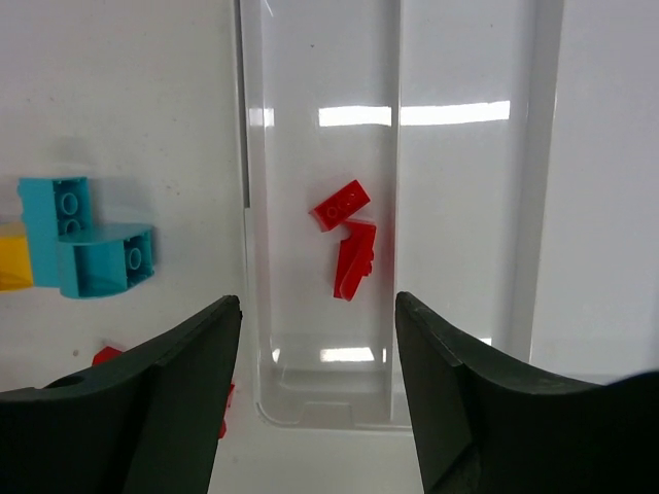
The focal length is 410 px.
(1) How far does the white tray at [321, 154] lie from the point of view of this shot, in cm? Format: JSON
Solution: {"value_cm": 25}
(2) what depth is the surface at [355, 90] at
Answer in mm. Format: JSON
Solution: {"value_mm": 240}
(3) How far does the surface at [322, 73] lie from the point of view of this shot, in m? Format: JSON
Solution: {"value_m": 0.24}
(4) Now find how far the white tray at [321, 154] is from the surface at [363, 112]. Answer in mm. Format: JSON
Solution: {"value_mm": 35}
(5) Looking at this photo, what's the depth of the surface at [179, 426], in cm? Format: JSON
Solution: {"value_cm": 9}
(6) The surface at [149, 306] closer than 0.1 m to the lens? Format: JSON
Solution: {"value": false}
